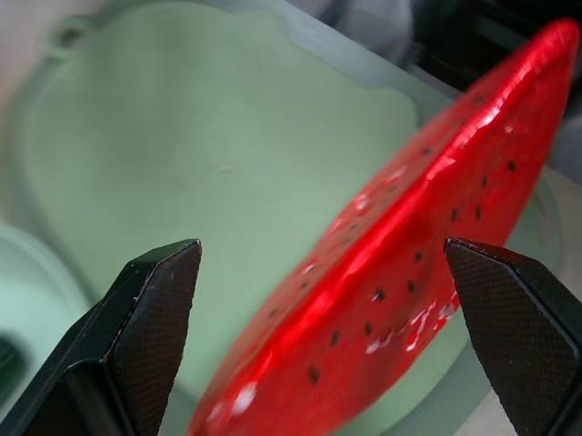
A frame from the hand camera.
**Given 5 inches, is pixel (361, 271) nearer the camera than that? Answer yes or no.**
Yes

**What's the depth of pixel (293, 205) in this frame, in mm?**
173 millimetres

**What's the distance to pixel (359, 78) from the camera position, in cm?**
19.0 centimetres

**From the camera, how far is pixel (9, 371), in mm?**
164 millimetres

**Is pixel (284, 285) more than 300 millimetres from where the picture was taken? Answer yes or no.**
No

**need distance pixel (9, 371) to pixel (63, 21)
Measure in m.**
0.215 metres

